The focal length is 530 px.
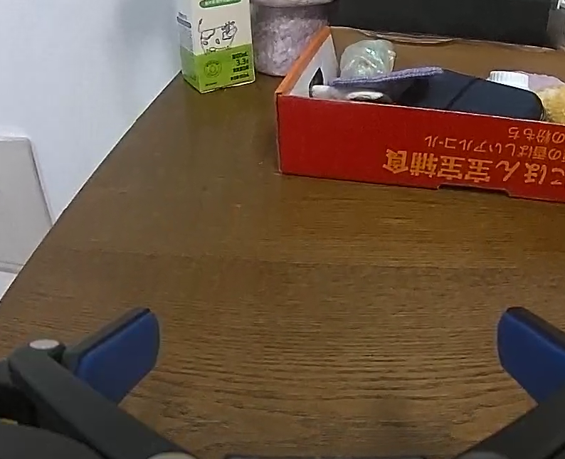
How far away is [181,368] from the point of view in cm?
27.9

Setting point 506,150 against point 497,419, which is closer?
point 497,419

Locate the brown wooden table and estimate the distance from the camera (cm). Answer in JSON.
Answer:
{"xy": [333, 263], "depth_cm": 34.7}

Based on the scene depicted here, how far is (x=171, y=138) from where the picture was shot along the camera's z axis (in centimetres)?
50.8

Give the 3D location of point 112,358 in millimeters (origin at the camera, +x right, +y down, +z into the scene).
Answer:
(-39, 30, 116)

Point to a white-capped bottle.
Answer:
(509, 78)

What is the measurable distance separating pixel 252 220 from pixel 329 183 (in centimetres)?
7.6

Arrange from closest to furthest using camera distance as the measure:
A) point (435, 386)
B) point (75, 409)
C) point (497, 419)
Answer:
point (75, 409) < point (497, 419) < point (435, 386)

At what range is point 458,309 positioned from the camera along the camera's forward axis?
0.304 meters

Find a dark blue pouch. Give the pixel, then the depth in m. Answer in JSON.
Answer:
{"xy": [475, 96], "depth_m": 0.419}

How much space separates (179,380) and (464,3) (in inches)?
20.24

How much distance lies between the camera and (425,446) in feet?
0.759

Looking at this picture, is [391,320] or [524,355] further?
[391,320]

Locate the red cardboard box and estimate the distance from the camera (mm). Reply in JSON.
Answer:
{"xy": [475, 153], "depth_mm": 384}

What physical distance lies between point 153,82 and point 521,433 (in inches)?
31.62

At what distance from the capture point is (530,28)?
0.544m

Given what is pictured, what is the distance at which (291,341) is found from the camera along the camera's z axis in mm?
293

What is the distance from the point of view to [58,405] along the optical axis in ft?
0.250

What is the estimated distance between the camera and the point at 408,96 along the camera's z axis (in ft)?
1.564

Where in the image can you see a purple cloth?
[390,76]

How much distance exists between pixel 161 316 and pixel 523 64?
1.551ft

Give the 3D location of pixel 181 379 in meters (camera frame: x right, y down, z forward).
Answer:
(-0.055, 0.080, 0.273)
